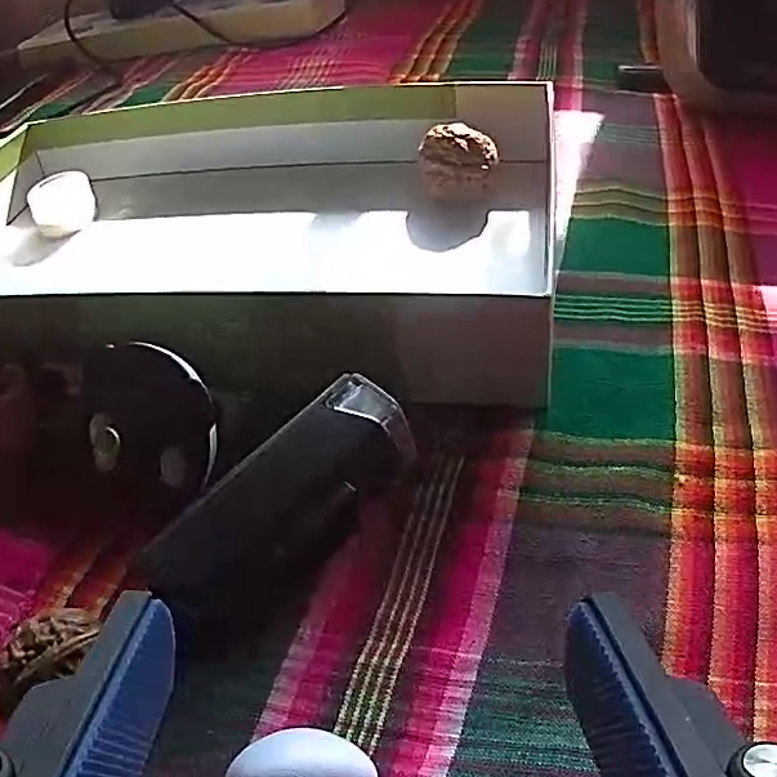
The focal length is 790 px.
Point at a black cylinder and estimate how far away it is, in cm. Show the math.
Location: (269, 507)
Endpoints: (236, 466), (325, 557)
Span in the image = √((325 − 236)² + (557 − 466)²) = 127 px
Actual span ≈ 2.7 cm
Distance = focal length × actual span / span in the image = 790 × 2.7 / 127 = 16.8 cm
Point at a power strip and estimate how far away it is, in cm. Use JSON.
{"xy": [223, 12], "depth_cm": 49.3}
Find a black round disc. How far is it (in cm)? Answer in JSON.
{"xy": [143, 423], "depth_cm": 19.0}
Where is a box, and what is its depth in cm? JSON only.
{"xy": [534, 345], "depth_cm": 19.2}
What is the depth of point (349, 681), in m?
0.15
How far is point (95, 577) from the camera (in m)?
0.18
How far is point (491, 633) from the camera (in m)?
0.16
